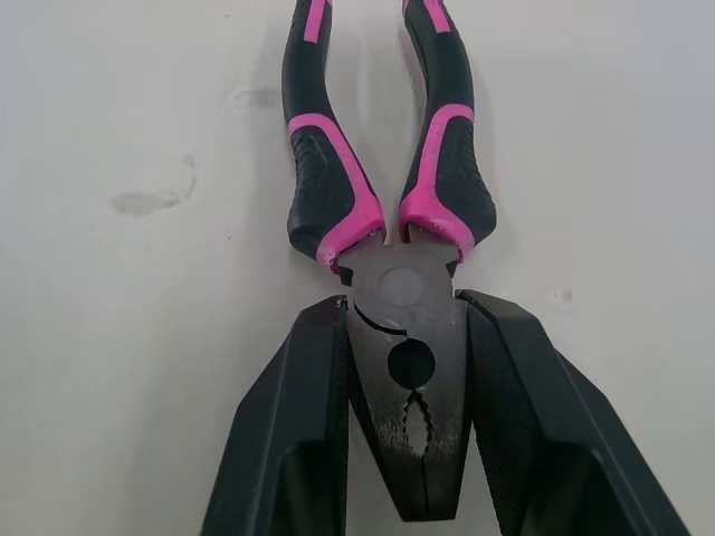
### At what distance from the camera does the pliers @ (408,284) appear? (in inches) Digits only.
3.4

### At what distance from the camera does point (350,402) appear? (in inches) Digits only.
3.2

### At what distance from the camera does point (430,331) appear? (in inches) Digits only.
3.2

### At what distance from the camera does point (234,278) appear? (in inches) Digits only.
4.4

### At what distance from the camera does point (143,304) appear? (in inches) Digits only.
4.3

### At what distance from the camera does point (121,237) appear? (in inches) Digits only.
4.6

